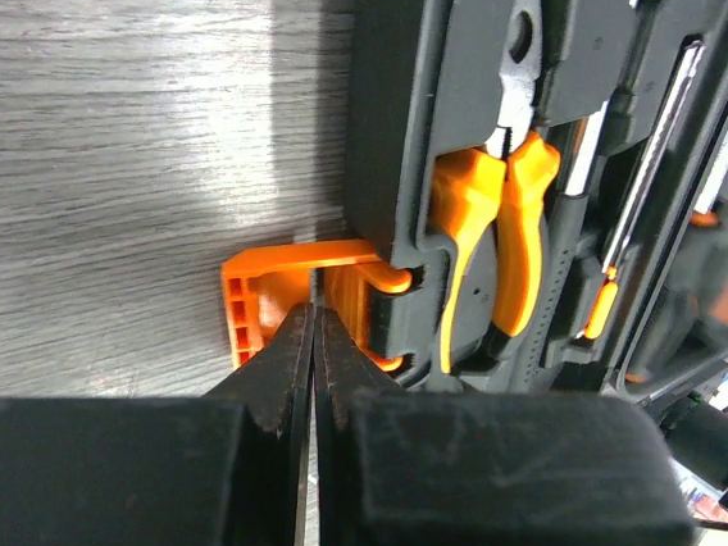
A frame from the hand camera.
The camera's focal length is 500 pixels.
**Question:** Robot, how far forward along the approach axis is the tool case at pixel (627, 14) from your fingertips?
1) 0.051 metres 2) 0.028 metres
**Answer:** 1) 0.051 metres

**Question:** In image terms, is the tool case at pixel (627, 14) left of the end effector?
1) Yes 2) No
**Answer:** 2) No

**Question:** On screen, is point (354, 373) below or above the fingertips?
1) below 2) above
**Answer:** 1) below

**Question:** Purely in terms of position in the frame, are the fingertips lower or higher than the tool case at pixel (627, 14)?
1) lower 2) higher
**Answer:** 1) lower

